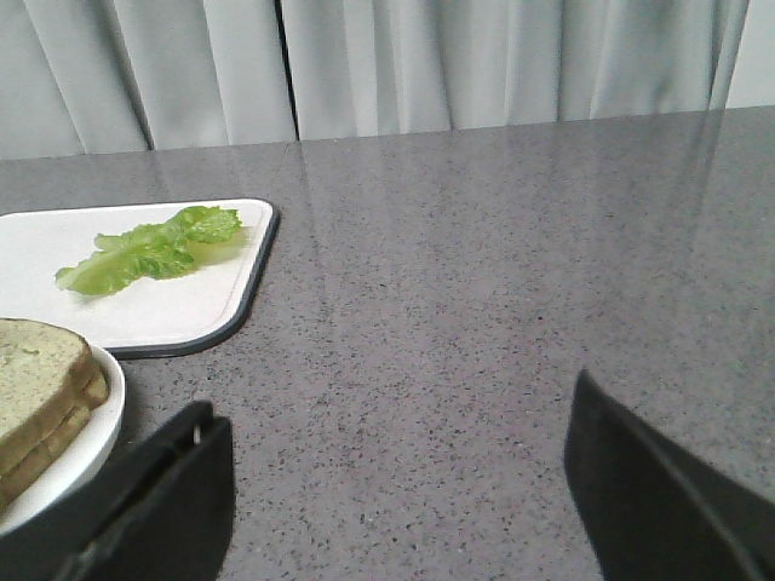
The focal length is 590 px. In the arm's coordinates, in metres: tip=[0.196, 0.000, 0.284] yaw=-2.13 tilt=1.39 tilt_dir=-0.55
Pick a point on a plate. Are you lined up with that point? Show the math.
Plate: pixel (85, 456)
Where the gripper would land if lowered vertically: below the image
Gap right in the image ≈ -0.192 m
Gap up in the image ≈ 0.160 m
Image right, in the arm's axes = (cos(yaw), sin(yaw)) = (cos(-2.13), sin(-2.13)) = (-0.531, -0.848)
Image up, in the arm's axes = (-sin(yaw), cos(yaw)) = (0.848, -0.531)
Move = gap right × image right + gap up × image up = -0.192 × (-0.531, -0.848) + 0.160 × (0.848, -0.531) = (0.238, 0.078) m
New position = tip + move = (0.196, 0.000) + (0.238, 0.078) = (0.434, 0.078) m
Distance to move = √(0.238² + 0.078²) = 0.250 m
Lined up (within 0.02 m)? 0.250 ≥ 0.02, so no
